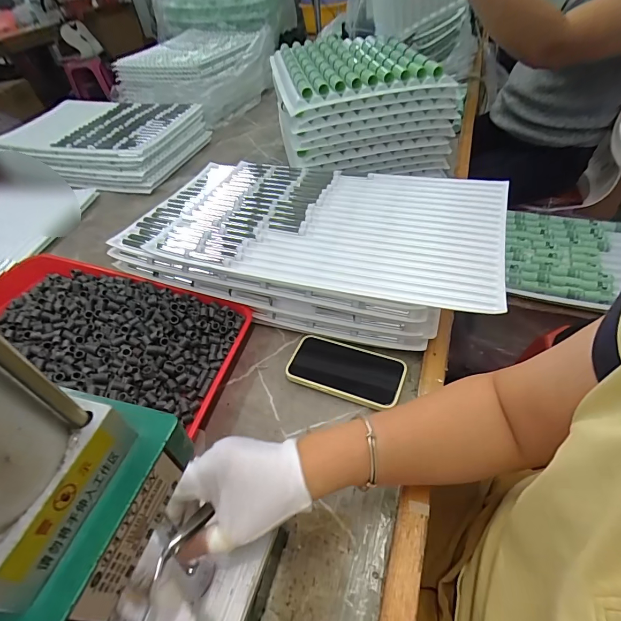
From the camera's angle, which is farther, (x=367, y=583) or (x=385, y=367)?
(x=385, y=367)

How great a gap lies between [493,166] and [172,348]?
3.170 feet

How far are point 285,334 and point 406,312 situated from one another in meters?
0.19

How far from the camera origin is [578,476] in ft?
0.69

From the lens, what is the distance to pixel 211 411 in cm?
48.1

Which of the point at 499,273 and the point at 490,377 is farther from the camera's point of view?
the point at 499,273

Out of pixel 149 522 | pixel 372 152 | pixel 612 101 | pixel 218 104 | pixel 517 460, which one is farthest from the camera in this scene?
pixel 218 104

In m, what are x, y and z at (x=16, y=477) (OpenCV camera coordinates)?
(-0.104, 0.059, 0.130)

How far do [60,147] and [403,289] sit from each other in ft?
3.19

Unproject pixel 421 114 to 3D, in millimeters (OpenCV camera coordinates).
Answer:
(207, -365, 686)

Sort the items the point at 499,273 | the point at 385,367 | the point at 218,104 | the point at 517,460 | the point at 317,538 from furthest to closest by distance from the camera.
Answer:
the point at 218,104 → the point at 385,367 → the point at 499,273 → the point at 317,538 → the point at 517,460

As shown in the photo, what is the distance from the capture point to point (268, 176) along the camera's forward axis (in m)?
0.69

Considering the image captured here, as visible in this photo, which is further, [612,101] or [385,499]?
[612,101]

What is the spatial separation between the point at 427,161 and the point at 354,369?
474 millimetres

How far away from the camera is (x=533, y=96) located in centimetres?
92.0

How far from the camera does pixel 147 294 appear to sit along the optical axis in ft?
1.82

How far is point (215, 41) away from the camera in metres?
1.37

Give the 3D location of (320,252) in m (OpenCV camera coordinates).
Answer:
(0.014, -0.083, 0.526)

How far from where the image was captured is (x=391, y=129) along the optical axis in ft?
2.29

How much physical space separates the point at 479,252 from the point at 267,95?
120.2 cm

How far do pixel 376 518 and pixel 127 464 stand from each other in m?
0.29

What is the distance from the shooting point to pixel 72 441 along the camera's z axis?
0.15 m

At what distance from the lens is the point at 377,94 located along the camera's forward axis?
65.2cm
